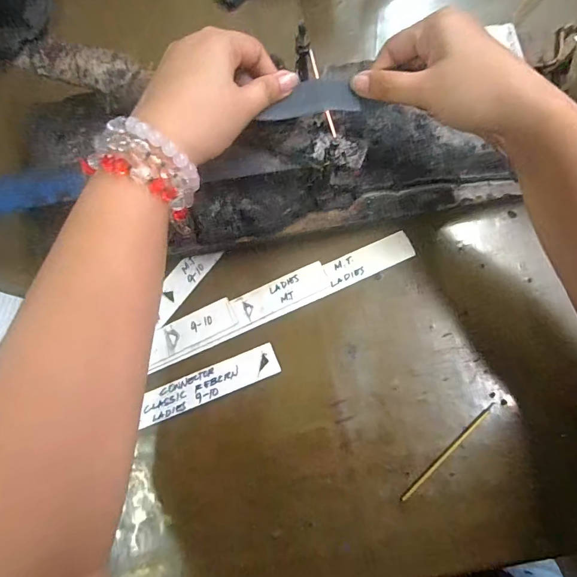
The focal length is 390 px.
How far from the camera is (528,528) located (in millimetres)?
291

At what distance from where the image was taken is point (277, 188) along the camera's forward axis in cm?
31.9

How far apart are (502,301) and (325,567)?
0.255 meters

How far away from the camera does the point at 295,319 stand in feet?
1.093

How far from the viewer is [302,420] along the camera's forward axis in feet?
1.053

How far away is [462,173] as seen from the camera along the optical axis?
32.9cm

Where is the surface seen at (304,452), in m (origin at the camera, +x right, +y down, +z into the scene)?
(0.013, 0.131, 0.316)

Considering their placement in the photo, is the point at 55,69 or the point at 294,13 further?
the point at 294,13

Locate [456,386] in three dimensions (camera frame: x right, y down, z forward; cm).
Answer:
(13.7, 8.0, 32.0)

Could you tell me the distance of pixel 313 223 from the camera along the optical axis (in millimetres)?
321

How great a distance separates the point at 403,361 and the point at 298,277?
112 mm

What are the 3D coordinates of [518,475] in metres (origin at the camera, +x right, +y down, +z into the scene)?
(0.175, 0.143, 0.300)

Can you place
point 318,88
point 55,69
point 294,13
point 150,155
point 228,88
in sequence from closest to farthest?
point 150,155 → point 228,88 → point 318,88 → point 55,69 → point 294,13

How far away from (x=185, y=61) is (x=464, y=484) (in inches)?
13.75

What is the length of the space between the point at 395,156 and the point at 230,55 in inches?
6.36

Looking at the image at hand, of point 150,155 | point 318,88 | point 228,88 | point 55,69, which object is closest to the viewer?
point 150,155

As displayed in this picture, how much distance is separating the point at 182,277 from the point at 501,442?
293mm

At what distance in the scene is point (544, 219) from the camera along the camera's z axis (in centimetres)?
25.5

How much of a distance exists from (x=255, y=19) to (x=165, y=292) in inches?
11.46

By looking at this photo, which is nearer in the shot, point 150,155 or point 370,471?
point 150,155

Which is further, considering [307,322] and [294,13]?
[294,13]

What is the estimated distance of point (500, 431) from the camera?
12.17 inches

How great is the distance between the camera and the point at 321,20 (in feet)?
1.288
